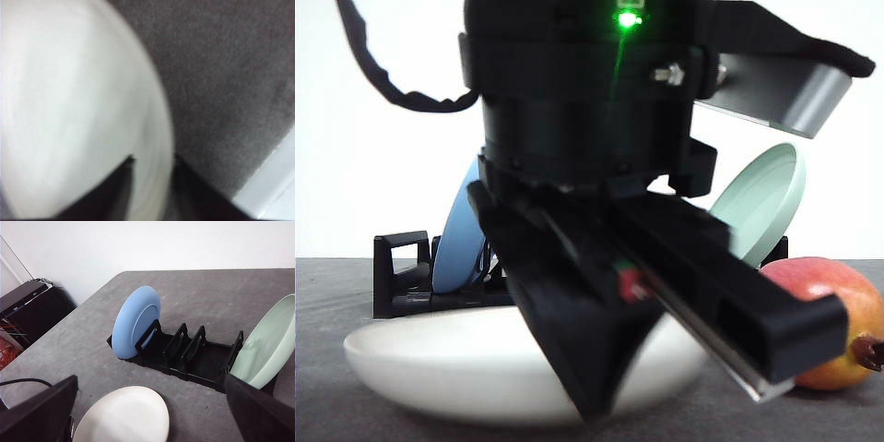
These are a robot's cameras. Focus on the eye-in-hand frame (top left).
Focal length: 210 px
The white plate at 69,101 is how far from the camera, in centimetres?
15.5
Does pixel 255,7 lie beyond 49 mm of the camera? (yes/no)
Yes
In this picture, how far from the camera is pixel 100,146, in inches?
5.9
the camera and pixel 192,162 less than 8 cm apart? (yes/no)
No
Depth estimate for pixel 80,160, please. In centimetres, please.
16.0
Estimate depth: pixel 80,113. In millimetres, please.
153
